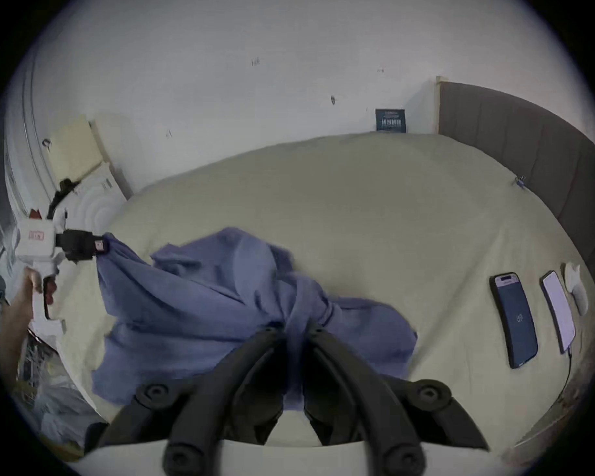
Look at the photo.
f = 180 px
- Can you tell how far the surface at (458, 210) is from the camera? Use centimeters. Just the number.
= 28
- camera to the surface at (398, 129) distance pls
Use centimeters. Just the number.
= 82
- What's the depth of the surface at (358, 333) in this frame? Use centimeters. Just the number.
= 17
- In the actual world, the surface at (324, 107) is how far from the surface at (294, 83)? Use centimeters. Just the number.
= 20
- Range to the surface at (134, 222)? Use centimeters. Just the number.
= 59
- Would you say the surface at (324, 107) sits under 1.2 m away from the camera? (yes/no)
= yes
